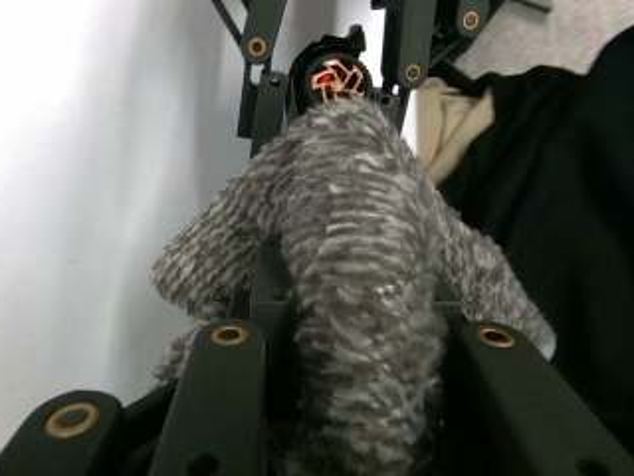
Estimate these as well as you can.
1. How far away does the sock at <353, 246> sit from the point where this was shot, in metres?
0.071 metres
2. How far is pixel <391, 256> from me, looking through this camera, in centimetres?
7.0 centimetres
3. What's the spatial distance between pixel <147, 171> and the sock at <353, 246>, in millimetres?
132 millimetres
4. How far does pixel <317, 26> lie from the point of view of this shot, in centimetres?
21.4 centimetres
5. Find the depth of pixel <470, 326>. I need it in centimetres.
7.3 centimetres
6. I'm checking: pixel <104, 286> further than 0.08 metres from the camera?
yes
